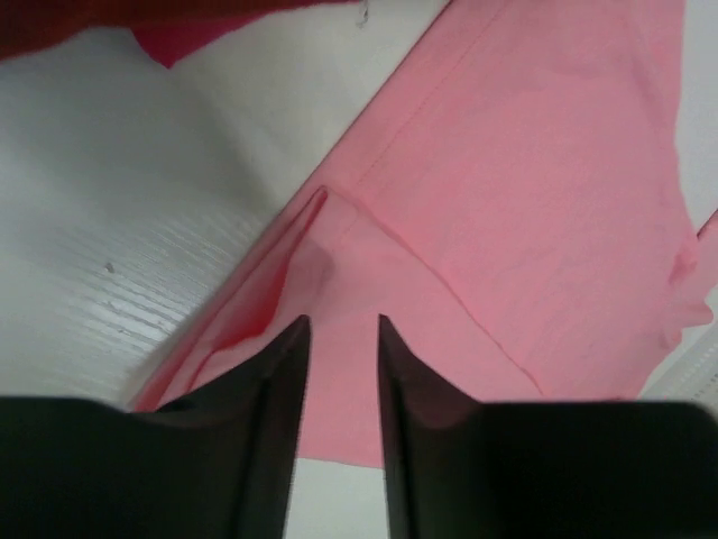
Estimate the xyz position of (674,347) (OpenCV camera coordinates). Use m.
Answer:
(0.436, 0.102, 0.602)

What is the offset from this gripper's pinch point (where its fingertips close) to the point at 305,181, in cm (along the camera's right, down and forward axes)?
(-1.4, -5.1, 1.4)

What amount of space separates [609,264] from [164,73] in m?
0.342

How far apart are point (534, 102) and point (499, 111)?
0.023 m

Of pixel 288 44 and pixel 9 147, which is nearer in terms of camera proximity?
pixel 9 147

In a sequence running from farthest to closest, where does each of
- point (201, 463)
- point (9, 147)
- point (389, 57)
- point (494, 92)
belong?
point (494, 92) → point (389, 57) → point (9, 147) → point (201, 463)

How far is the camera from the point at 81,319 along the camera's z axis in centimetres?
14.6

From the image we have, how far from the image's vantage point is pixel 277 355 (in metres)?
0.107

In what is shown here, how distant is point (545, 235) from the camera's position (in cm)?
27.3

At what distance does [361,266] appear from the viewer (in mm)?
202

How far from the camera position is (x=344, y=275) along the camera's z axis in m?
0.200

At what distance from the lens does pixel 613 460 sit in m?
0.031

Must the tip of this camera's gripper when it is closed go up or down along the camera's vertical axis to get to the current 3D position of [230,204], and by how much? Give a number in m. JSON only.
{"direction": "up", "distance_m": 0.040}

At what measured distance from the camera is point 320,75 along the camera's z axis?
146 mm

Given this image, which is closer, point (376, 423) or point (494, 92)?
point (494, 92)

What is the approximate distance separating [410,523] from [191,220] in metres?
0.117

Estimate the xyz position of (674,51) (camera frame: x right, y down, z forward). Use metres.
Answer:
(0.178, -0.125, 0.246)

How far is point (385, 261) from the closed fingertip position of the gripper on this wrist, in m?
0.066

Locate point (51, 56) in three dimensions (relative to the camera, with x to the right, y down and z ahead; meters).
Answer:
(-0.076, -0.054, 0.108)

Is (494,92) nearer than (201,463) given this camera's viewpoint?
No

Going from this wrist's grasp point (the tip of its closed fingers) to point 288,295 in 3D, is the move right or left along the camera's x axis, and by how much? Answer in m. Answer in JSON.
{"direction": "left", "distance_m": 0.024}

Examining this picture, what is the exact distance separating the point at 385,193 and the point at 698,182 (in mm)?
319

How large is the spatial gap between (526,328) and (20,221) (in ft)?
0.996

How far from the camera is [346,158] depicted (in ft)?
0.552

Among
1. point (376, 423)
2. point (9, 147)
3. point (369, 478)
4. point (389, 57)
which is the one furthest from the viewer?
point (369, 478)

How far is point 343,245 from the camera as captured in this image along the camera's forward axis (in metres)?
0.190

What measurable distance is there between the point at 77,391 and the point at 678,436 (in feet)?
0.592
